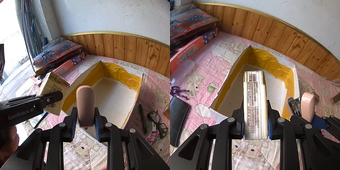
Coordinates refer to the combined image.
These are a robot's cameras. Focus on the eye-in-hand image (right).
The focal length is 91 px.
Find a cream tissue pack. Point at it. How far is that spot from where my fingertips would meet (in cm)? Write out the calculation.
Where the fingertips would meet: at (254, 102), depth: about 13.1 cm
Cream tissue pack: at (255, 106), depth: about 8.5 cm
Forward = object depth - fingertip depth = 8.5 - 13.1 = -4.6 cm
Right of the fingertips: about 0.1 cm
Down from the fingertips: about -0.8 cm
Straight-line distance = sqrt(forward^2 + right^2 + down^2) = sqrt((-4.6)^2 + 0.1^2 + (-0.8)^2) = 4.7 cm
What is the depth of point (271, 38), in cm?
59.5
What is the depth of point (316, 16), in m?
0.383
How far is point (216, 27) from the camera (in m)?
0.489
